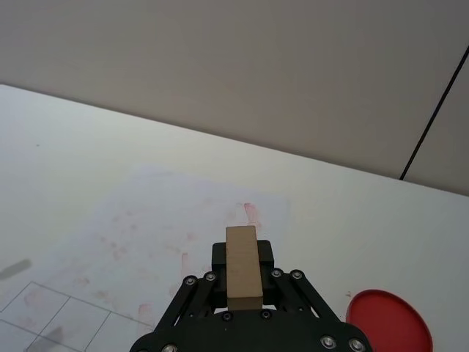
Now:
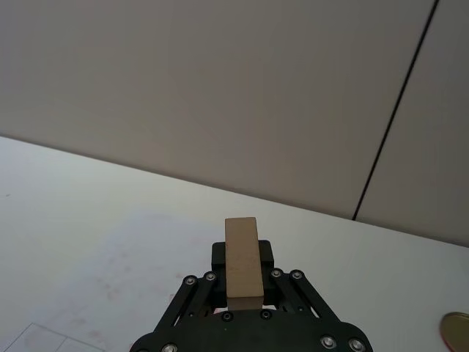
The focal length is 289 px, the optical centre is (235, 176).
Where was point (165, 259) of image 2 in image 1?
[197, 215]
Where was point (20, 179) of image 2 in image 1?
[43, 134]
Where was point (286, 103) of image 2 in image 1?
[328, 47]
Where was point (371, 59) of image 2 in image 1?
out of view
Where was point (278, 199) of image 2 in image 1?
[313, 158]
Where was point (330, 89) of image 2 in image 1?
[382, 30]
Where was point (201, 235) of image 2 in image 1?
[232, 192]
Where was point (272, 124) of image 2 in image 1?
[312, 73]
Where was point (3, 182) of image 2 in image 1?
[27, 137]
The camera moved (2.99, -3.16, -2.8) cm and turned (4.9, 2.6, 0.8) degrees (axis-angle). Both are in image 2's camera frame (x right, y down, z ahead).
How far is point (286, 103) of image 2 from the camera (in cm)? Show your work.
Match in image 1: (328, 47)
Lens distortion: small
Corrected for the turn = (328, 47) rotated by (-4.9, -2.6, -0.8) degrees = (309, 76)
Shift in y = 76 − 103 = -27 px
Pixels from centre = 76 − 176 = -100 px
Depth = (focal length × move down − pixels from centre × move ahead) ÷ shift = (289 × (-3.16) − (-100) × (-2.8)) ÷ (-27) = (-913.24 − 280) ÷ (-27) = -1193.24 ÷ (-27) = 44.2 cm
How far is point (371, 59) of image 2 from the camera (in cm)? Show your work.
Match in image 1: out of view, so can't triangulate
Estimated depth ≈ 38.2 cm
